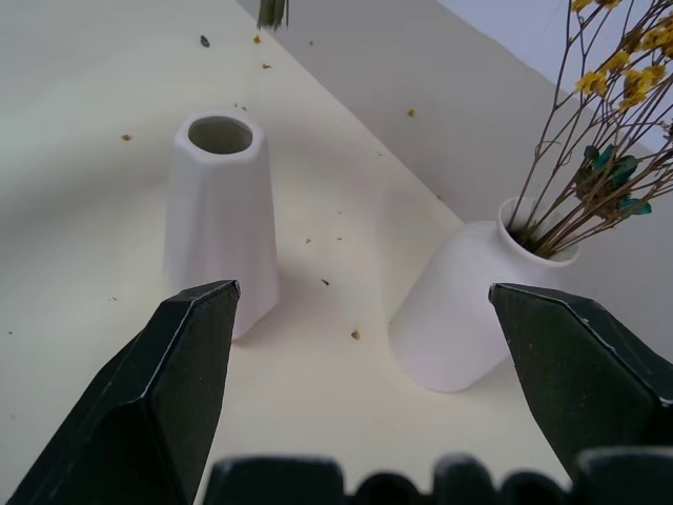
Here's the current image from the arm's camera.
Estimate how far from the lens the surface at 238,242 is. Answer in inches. 9.1 inches
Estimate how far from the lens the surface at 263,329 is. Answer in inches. 12.4 inches
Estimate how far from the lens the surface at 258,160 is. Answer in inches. 8.1 inches
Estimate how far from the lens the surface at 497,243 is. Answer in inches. 9.1 inches
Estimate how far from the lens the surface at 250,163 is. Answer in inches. 8.0 inches
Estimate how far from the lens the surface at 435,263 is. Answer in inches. 10.7 inches
